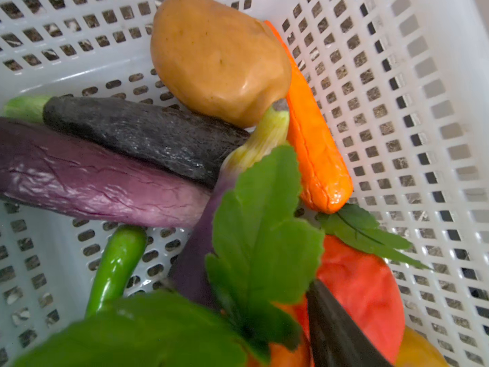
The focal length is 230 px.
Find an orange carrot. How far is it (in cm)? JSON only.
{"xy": [326, 176], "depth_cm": 14.4}
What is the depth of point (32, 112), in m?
0.131
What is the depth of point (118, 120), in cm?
12.9
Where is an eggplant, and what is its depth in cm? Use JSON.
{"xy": [33, 166], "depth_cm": 10.5}
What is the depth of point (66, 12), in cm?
12.4
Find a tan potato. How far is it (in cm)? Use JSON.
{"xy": [221, 64], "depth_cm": 12.2}
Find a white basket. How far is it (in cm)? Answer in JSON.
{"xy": [380, 24], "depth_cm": 12.2}
